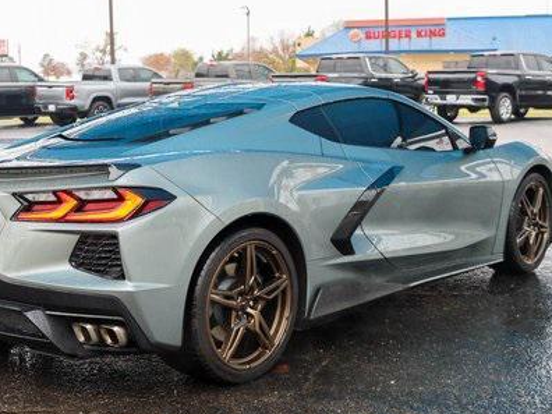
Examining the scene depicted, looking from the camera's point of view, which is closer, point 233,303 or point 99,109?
point 233,303

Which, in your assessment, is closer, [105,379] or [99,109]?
[105,379]

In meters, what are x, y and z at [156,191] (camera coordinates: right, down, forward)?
(-0.51, -0.07, 4.13)

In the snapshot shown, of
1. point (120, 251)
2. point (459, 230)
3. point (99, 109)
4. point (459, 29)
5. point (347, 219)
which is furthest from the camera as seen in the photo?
point (459, 29)

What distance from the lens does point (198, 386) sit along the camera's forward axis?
451cm

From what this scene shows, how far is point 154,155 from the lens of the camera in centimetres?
432

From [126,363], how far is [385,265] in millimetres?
1485

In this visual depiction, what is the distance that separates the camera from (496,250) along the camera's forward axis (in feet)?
21.0

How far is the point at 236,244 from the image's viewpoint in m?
4.39

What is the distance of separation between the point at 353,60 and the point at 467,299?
23032 mm

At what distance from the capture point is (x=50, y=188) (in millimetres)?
4086

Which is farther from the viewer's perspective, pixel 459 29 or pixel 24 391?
pixel 459 29

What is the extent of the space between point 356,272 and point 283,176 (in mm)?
728

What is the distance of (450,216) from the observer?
5.89 metres

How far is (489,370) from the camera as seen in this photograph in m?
4.82

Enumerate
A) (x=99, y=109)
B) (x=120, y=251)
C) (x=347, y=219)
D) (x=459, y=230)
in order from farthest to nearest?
1. (x=99, y=109)
2. (x=459, y=230)
3. (x=347, y=219)
4. (x=120, y=251)

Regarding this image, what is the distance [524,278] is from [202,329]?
10.9 feet

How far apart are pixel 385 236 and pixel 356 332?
0.61 meters

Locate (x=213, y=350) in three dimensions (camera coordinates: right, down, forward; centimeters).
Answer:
(-28, 64, 434)

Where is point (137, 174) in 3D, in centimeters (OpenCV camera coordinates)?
(-59, -14, 412)

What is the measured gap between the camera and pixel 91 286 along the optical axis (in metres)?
4.00

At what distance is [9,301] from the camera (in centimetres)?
413

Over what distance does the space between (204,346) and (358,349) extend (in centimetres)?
120
